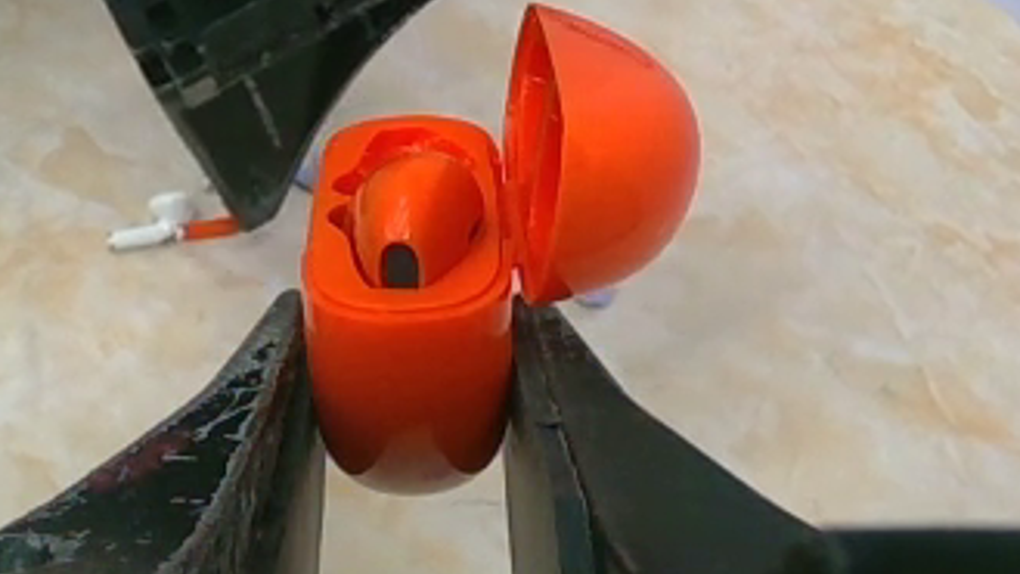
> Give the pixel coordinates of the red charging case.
(401, 389)
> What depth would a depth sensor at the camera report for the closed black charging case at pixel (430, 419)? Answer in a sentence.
I can't answer that: there isn't a closed black charging case in the photo.
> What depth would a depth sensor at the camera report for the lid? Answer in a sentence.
The lid sits about 114 millimeters away.
